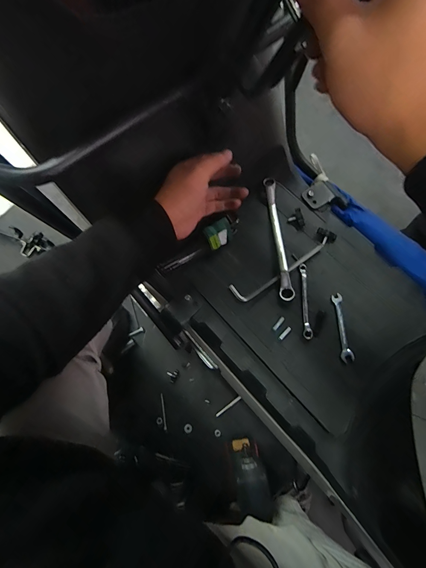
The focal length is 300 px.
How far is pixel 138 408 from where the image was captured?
0.841 metres

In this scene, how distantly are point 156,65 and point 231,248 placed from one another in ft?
1.084

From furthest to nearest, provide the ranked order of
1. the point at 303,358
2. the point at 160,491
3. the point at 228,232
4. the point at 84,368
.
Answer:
1. the point at 160,491
2. the point at 228,232
3. the point at 303,358
4. the point at 84,368

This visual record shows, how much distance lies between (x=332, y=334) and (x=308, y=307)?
61mm

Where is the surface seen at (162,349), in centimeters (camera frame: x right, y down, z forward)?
(-14.9, 19.4, 88.2)

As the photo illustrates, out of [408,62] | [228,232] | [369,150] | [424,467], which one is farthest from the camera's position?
[369,150]

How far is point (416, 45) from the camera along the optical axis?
0.486 feet

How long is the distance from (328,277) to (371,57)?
0.440m

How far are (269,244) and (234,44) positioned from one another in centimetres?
34.3

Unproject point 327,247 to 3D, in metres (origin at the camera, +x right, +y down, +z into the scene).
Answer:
(0.224, -0.072, 0.586)

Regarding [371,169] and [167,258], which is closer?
[167,258]

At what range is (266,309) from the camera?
21.58 inches

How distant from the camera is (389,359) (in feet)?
1.628

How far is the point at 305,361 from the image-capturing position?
518 mm

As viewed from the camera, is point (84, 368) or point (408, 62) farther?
point (84, 368)

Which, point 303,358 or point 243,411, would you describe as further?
point 243,411

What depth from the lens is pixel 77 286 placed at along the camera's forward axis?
1.075ft

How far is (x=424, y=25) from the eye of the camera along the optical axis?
0.145 meters

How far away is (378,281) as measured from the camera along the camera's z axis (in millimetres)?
583

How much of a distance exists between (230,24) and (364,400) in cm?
52.5

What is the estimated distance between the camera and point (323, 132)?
3.325 feet

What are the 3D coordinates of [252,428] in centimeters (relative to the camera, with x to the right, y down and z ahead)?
(10.5, 38.4, 79.9)

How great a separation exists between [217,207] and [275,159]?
190 mm
